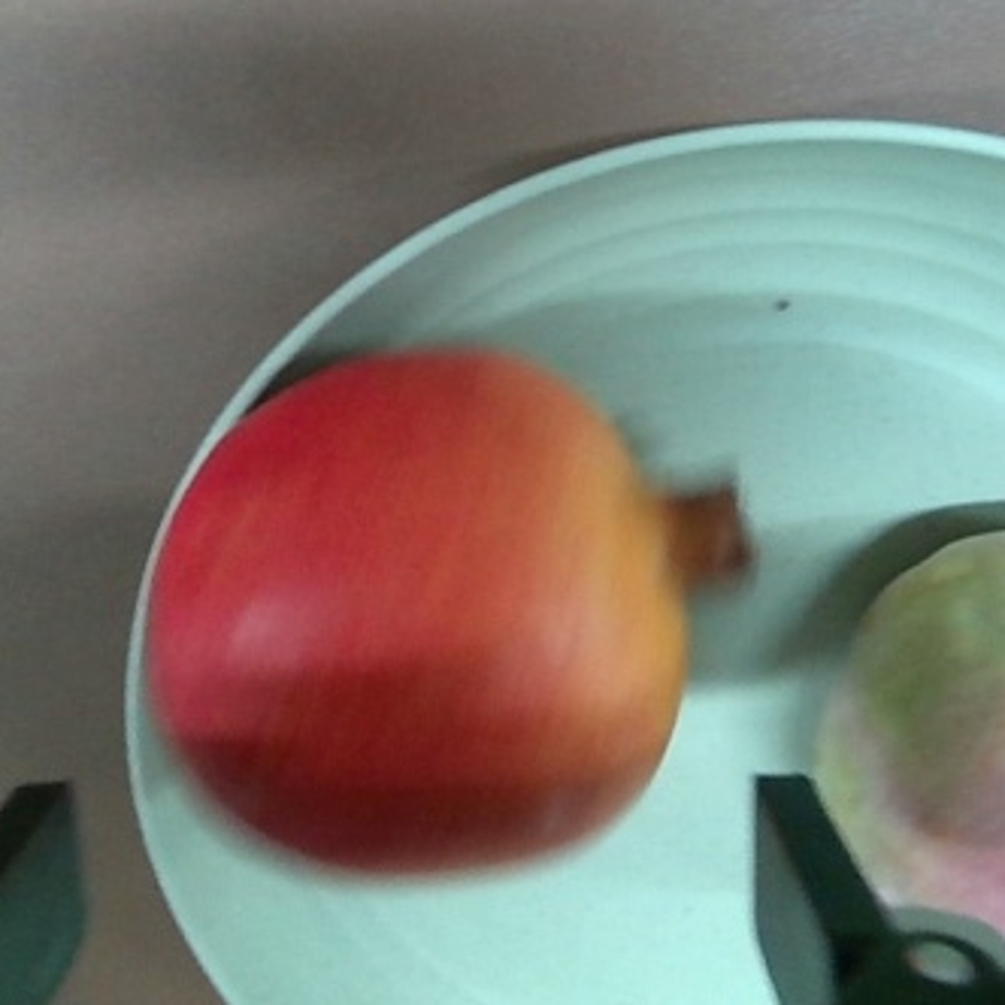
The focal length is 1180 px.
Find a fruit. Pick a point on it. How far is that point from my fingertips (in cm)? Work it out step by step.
Where the fingertips would meet: at (417, 809), depth ≈ 16.4 cm
Fruit: at (416, 622), depth ≈ 16.2 cm
Ahead = object depth − fingertip depth = 16.2 − 16.4 = -0.2 cm
Right of the fingertips ≈ 0.0 cm
Down from the fingertips ≈ -2.7 cm
Total distance = √(ahead² + right² + down²) = √((-0.2)² + 0.0² + (-2.7)²) = 2.7 cm
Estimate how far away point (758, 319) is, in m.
0.20
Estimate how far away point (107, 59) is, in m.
0.20
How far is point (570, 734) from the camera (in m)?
0.17
